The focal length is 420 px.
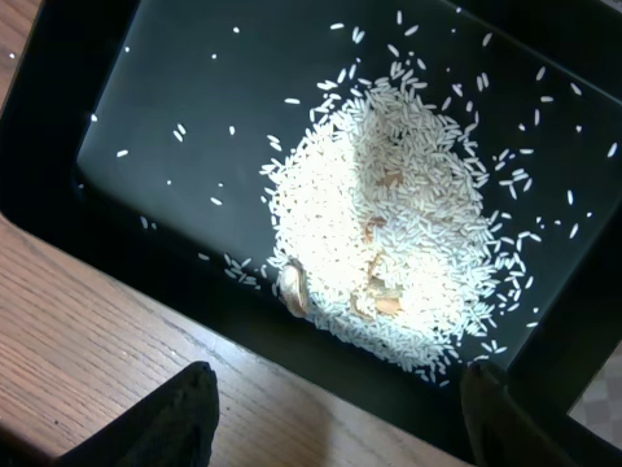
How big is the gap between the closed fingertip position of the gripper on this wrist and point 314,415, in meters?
0.156

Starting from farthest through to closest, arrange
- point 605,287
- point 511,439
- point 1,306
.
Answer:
point 1,306
point 605,287
point 511,439

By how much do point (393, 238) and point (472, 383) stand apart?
11.8cm

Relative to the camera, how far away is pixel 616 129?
0.620ft

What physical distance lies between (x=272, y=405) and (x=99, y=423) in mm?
103

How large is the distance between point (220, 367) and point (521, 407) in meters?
0.194

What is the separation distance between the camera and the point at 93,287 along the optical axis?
235 mm

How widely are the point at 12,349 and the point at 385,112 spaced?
24.3 centimetres

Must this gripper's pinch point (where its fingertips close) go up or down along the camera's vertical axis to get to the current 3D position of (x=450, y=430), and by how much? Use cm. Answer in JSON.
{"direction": "down", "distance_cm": 6.0}

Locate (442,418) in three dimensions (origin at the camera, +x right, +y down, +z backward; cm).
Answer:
(6.5, 9.1, -20.3)

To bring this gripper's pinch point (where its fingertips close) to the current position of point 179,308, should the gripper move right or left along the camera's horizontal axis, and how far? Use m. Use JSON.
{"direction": "left", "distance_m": 0.061}

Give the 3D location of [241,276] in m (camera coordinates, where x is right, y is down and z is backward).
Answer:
(-0.036, 0.022, -0.221)

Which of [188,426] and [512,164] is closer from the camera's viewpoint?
[188,426]

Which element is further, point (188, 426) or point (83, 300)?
point (83, 300)

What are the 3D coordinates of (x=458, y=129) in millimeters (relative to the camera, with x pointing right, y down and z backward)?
(70, -50, -197)

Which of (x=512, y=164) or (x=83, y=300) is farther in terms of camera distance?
(x=83, y=300)

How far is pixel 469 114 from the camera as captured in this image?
0.195 m

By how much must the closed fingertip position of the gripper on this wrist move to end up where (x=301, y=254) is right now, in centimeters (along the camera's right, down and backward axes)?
(-0.9, -2.3, -11.8)

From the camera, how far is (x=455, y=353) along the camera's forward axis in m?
0.216

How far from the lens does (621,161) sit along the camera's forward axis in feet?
0.627

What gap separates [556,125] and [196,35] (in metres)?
0.177

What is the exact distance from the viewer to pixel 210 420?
0.313 feet

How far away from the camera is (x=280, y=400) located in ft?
0.773

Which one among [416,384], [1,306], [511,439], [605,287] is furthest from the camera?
[1,306]

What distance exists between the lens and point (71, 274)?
0.235m

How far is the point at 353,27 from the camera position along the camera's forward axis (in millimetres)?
195

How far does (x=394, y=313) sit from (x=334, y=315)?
31 mm
